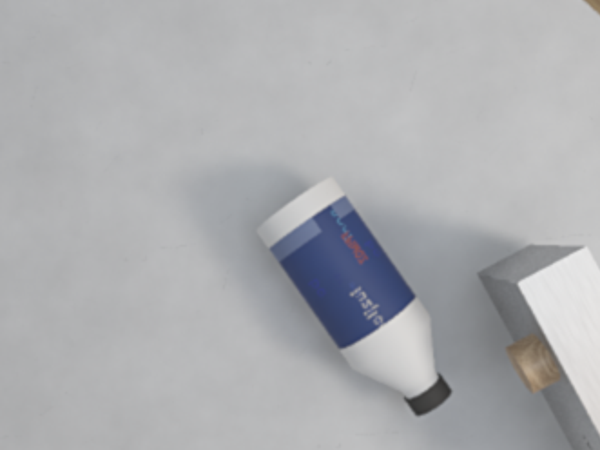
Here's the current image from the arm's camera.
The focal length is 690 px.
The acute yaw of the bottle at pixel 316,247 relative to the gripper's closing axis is 56°.
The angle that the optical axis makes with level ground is 87°.
